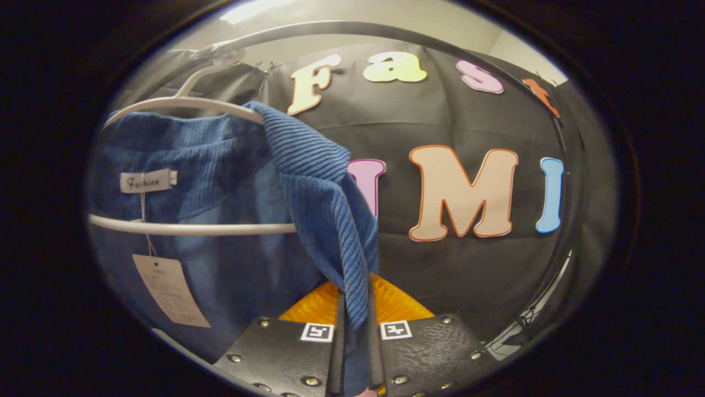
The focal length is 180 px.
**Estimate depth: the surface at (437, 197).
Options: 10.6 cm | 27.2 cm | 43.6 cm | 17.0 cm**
43.6 cm

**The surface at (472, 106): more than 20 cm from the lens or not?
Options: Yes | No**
Yes

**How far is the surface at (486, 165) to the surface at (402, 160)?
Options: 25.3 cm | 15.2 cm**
25.3 cm

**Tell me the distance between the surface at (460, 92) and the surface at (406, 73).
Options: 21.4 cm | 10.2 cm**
21.4 cm

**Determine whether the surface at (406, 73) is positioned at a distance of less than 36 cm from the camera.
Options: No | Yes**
No

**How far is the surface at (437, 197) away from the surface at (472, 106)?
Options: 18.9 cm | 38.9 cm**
38.9 cm

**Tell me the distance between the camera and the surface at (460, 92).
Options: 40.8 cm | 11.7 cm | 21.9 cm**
40.8 cm

